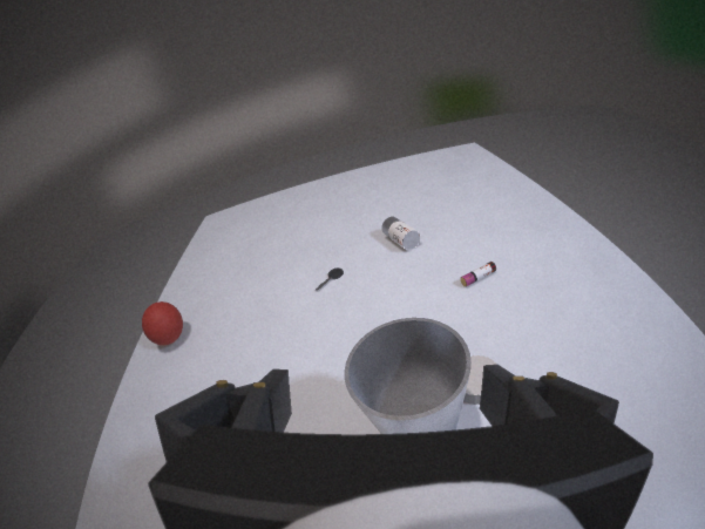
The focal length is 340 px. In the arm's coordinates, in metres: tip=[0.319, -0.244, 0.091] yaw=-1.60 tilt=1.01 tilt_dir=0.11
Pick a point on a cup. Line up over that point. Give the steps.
Cup: pixel (409, 375)
Where the gripper would land if lowered vertically: (420, 490)
Offset right in the image ≈ 0.004 m
Offset up in the image ≈ 0.088 m
Image right, in the arm's axes = (cos(yaw), sin(yaw)) = (cos(-1.60), sin(-1.60)) = (-0.029, -1.000)
Image up, in the arm's axes = (-sin(yaw), cos(yaw)) = (1.000, -0.029)
Move = offset right * image right + offset up * image up = 0.004 * (-0.029, -1.000) + 0.088 * (1.000, -0.029) = (0.088, -0.007) m
Target = tip + move = (0.319, -0.244) + (0.088, -0.007) = (0.407, -0.251) m
Length of the move = sqrt(0.088^2 + (-0.007)^2) = 0.088 m
Lined up before the move (within 0.02 m)? 0.088 >= 0.02, so no
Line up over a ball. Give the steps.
Ball: pixel (162, 323)
Where the gripper would land if lowered vertically: (420, 490)
Offset right in the image ≈ -0.328 m
Offset up in the image ≈ 0.215 m
Image right, in the arm's axes = (cos(yaw), sin(yaw)) = (cos(-1.60), sin(-1.60)) = (-0.029, -1.000)
Image up, in the arm's axes = (-sin(yaw), cos(yaw)) = (1.000, -0.029)
Move = offset right * image right + offset up * image up = -0.328 * (-0.029, -1.000) + 0.215 * (1.000, -0.029) = (0.225, 0.322) m
Target = tip + move = (0.319, -0.244) + (0.225, 0.322) = (0.544, 0.078) m
Length of the move = sqrt(0.225^2 + 0.322^2) = 0.393 m
Lined up before the move (within 0.02 m)? 0.393 >= 0.02, so no
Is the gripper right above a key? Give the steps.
Key: pixel (331, 275)
Where the gripper would land if lowered vertically: (420, 490)
Offset right in the image ≈ -0.094 m
Offset up in the image ≈ 0.313 m
Image right, in the arm's axes = (cos(yaw), sin(yaw)) = (cos(-1.60), sin(-1.60)) = (-0.029, -1.000)
Image up, in the arm's axes = (-sin(yaw), cos(yaw)) = (1.000, -0.029)
Move = offset right * image right + offset up * image up = -0.094 * (-0.029, -1.000) + 0.313 * (1.000, -0.029) = (0.316, 0.085) m
Target = tip + move = (0.319, -0.244) + (0.316, 0.085) = (0.635, -0.159) m
Length of the move = sqrt(0.316^2 + 0.085^2) = 0.327 m
Lined up (within 0.02 m)? 0.327 >= 0.02, so no
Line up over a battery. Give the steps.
Battery: pixel (478, 273)
Where the gripper would land if lowered vertically: (420, 490)
Offset right in the image ≈ 0.104 m
Offset up in the image ≈ 0.245 m
Image right, in the arm's axes = (cos(yaw), sin(yaw)) = (cos(-1.60), sin(-1.60)) = (-0.029, -1.000)
Image up, in the arm's axes = (-sin(yaw), cos(yaw)) = (1.000, -0.029)
Move = offset right * image right + offset up * image up = 0.104 * (-0.029, -1.000) + 0.245 * (1.000, -0.029) = (0.242, -0.111) m
Target = tip + move = (0.319, -0.244) + (0.242, -0.111) = (0.561, -0.355) m
Length of the move = sqrt(0.242^2 + (-0.111)^2) = 0.266 m
Lined up before the move (within 0.02 m)? 0.266 >= 0.02, so no
